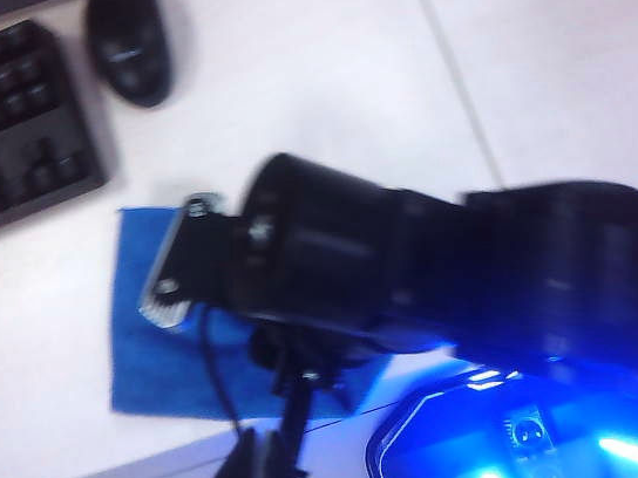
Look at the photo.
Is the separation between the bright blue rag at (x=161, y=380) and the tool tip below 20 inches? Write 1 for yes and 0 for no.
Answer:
1
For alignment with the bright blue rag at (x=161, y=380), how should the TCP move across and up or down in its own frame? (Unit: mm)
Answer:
Left 103 millimetres and down 205 millimetres.
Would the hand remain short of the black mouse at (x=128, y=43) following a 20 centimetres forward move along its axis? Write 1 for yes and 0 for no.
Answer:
1
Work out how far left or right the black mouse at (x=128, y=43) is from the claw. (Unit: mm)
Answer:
Left 131 millimetres.
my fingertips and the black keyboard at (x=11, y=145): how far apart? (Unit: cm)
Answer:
Approx. 38.3 centimetres.
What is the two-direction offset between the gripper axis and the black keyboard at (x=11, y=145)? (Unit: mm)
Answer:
Left 218 millimetres and down 62 millimetres.
